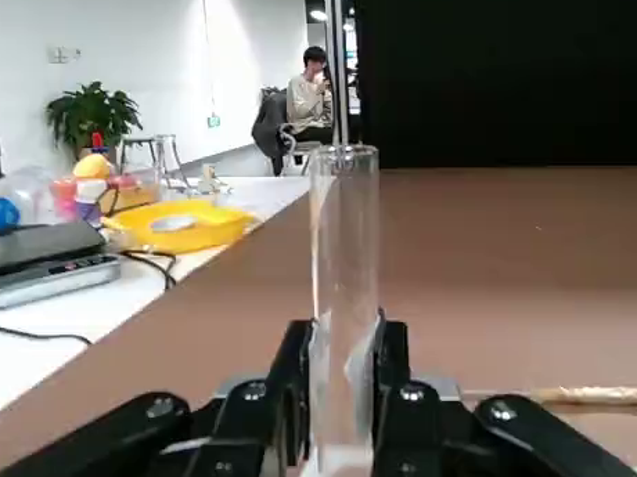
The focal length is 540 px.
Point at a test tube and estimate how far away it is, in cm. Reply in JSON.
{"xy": [342, 170], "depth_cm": 13.3}
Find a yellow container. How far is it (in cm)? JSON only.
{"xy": [219, 226], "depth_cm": 76.5}
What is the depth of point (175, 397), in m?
0.11
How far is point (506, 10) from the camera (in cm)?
123.9
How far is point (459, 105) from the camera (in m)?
1.30
